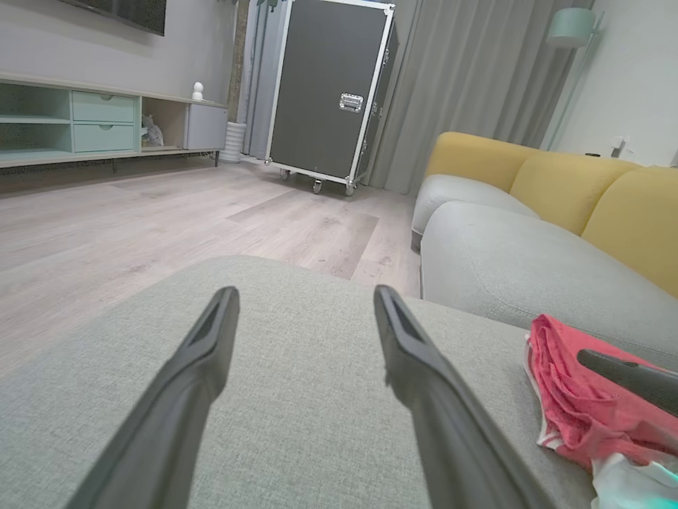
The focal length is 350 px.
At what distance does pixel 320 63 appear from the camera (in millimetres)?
2416

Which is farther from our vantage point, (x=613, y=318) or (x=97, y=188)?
(x=97, y=188)

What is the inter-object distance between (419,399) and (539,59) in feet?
12.82

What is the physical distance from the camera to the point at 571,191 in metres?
1.74

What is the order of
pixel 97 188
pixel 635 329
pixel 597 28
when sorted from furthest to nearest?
pixel 597 28, pixel 97 188, pixel 635 329

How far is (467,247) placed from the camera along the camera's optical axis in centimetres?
93.4

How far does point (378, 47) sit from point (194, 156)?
70.39 inches

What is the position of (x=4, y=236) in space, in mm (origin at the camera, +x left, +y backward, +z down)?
(1132, -1034, -65)

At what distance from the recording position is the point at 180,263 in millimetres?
1158

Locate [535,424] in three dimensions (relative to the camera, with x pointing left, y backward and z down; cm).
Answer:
(-15.3, -27.5, 13.3)

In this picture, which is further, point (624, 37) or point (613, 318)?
point (624, 37)

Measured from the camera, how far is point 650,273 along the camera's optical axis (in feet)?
3.56

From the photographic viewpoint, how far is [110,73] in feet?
6.52

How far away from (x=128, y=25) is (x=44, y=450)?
8.374ft

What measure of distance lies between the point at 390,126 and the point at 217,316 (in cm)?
367.2

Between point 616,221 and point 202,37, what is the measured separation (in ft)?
9.79

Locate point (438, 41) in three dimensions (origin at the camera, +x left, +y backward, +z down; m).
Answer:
(-0.880, -3.226, -1.909)

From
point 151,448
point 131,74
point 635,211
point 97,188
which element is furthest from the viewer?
point 131,74

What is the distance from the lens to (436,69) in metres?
3.29

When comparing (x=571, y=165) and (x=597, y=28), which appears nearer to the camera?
(x=571, y=165)

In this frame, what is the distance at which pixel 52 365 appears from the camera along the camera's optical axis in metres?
0.23

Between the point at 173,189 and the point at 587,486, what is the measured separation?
214.2 centimetres

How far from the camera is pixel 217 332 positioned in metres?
0.08
